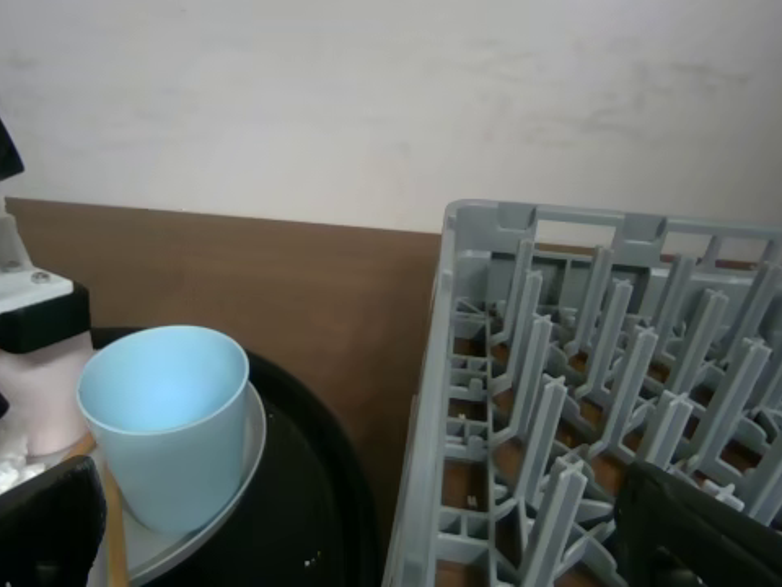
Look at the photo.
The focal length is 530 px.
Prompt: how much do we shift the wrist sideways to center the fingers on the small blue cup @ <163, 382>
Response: 10.0 centimeters left

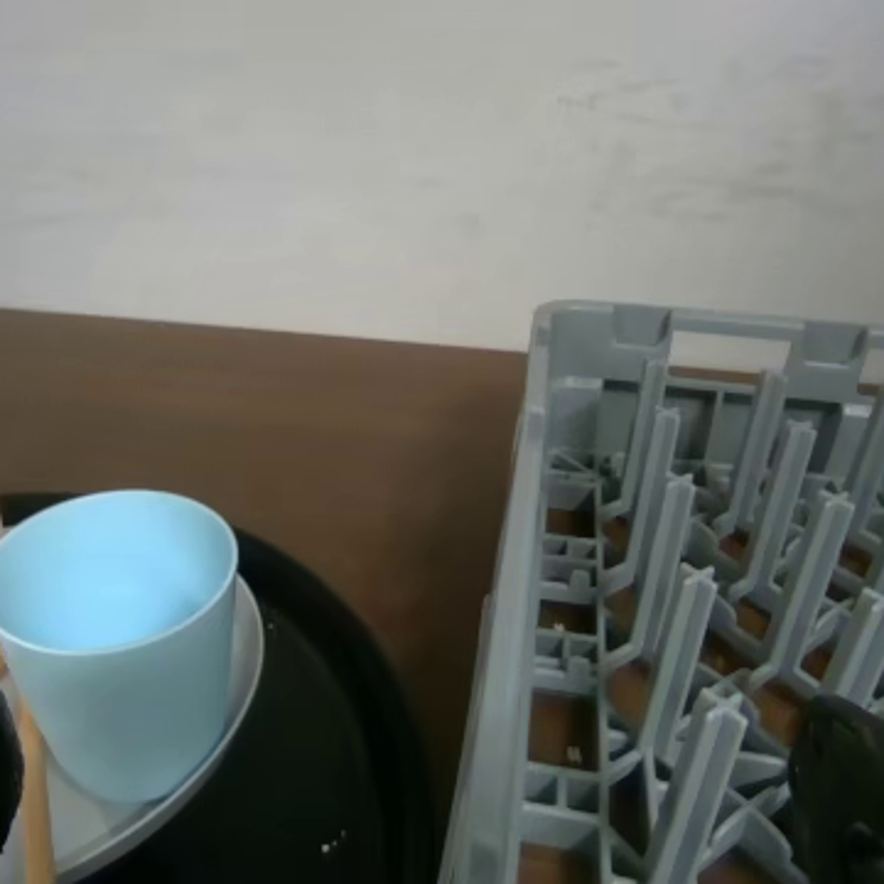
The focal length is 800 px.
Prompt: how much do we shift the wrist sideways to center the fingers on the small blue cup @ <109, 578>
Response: 10.0 centimeters left

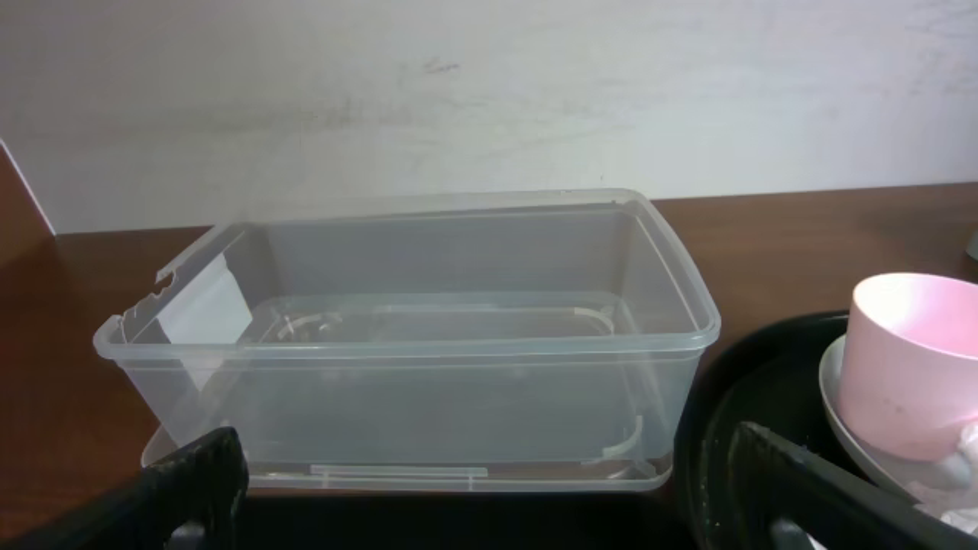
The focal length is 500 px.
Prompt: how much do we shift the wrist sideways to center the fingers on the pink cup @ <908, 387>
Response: 21.3 centimeters right

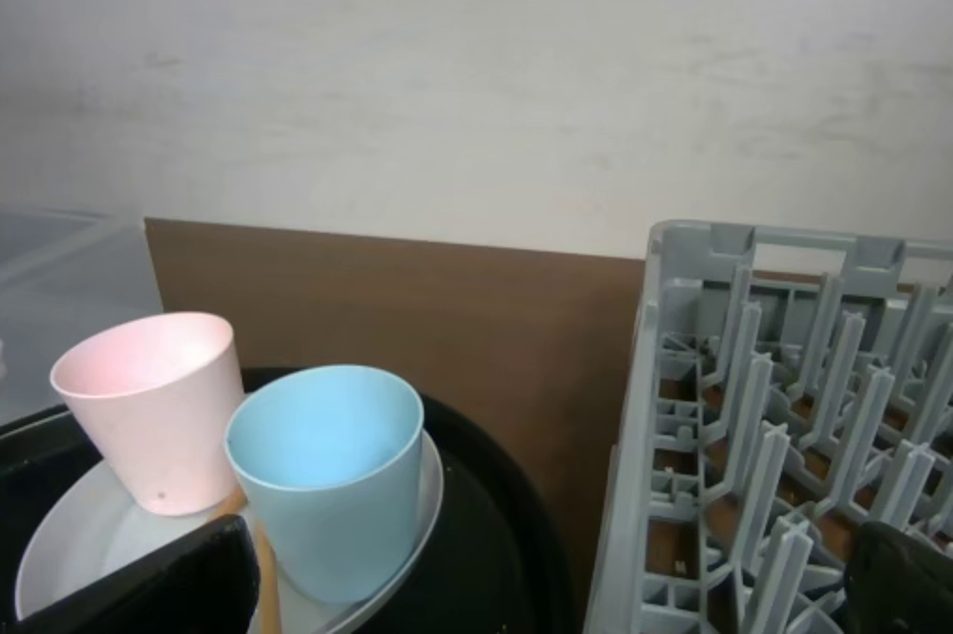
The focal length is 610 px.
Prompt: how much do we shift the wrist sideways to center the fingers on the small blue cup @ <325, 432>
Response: 10.0 centimeters left

